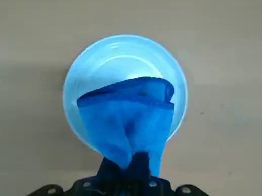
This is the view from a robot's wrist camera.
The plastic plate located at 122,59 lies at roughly 322 millimeters from the camera.
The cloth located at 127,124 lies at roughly 140 millimeters from the camera.
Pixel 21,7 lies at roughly 308 millimeters from the camera.
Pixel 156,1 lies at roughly 321 millimeters from the camera.
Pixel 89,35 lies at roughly 320 millimeters from the camera.
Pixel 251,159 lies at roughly 368 millimeters from the camera.
